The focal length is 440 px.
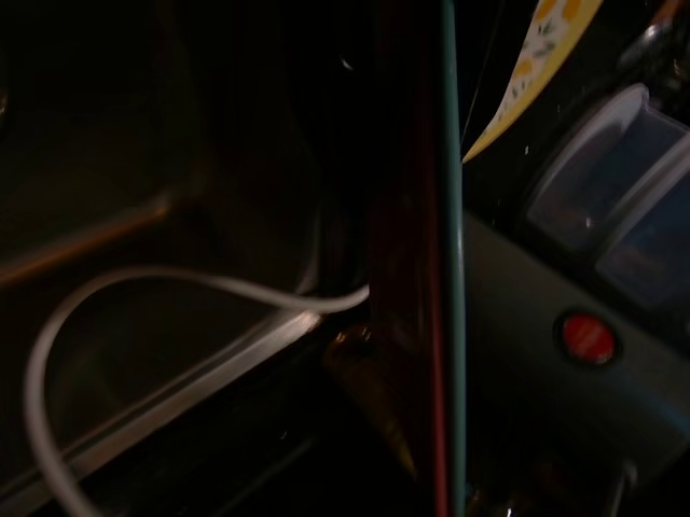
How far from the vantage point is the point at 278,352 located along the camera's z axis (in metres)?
0.37

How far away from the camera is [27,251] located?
0.33 metres

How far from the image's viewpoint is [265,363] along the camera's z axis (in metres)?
0.37

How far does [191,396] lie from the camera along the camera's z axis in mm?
330

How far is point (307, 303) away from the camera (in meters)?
0.37

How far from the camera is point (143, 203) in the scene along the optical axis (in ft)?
1.20

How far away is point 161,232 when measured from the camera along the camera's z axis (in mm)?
368

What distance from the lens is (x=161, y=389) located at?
32.2 cm
